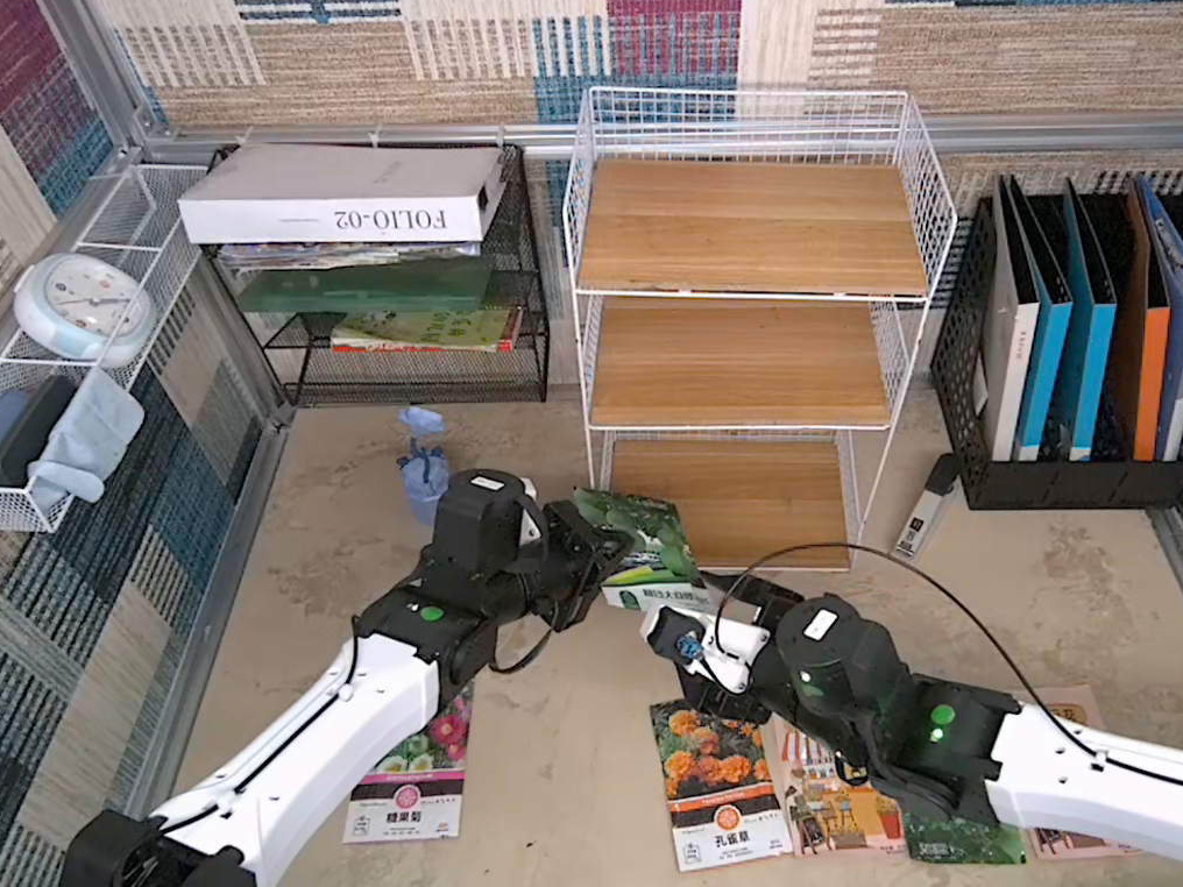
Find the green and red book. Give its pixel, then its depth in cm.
(495, 332), 102.9 cm
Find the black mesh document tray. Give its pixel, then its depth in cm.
(316, 375), 122.2 cm
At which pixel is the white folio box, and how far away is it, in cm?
(232, 186), 85.2 cm
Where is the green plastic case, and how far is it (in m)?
(464, 288), 1.015 m
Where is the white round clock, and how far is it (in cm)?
(89, 310), 76.3 cm
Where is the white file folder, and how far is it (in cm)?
(1014, 310), 88.2 cm
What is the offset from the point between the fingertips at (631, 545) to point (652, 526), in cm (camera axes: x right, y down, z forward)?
1.9, -1.6, 2.6
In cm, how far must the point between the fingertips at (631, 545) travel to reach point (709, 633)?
21.9
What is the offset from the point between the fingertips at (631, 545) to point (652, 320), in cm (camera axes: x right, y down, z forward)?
1.8, -23.5, 14.2
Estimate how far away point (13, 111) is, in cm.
78.6
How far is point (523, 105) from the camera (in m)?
0.945
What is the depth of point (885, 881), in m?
0.829
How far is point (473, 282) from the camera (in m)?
1.024
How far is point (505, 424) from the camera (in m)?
1.196
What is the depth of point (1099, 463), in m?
1.054
